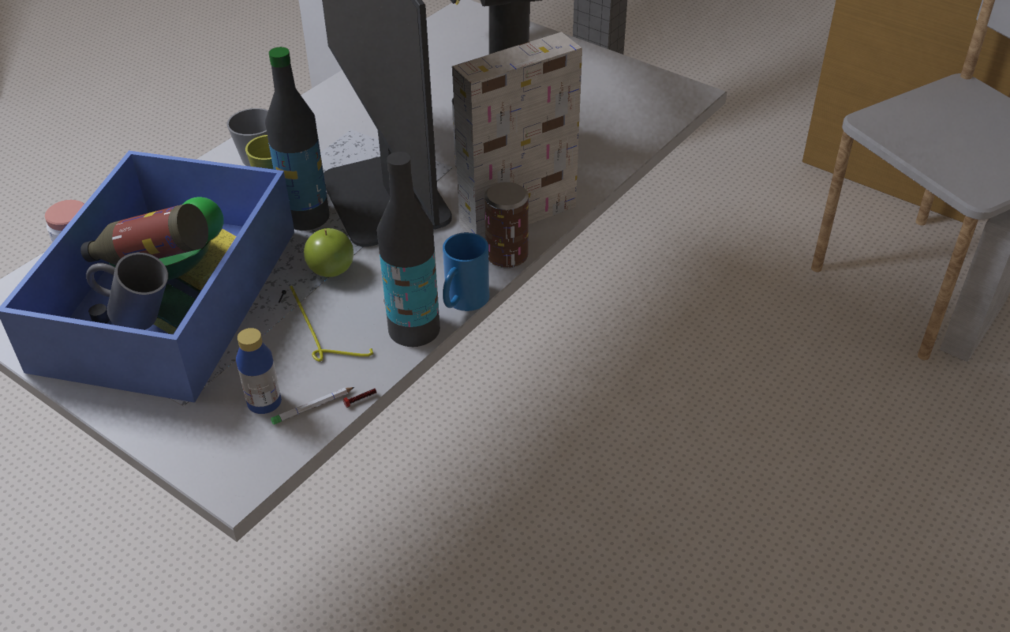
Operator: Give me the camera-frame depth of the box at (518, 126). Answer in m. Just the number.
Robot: 1.66
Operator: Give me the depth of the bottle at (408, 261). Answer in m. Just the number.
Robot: 1.48
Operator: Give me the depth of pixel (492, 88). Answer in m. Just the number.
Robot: 1.59
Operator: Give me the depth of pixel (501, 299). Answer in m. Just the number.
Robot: 1.69
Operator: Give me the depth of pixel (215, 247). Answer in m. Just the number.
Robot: 1.72
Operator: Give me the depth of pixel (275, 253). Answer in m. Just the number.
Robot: 1.72
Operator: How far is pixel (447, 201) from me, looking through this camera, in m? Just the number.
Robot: 1.84
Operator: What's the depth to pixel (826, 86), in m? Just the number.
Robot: 3.09
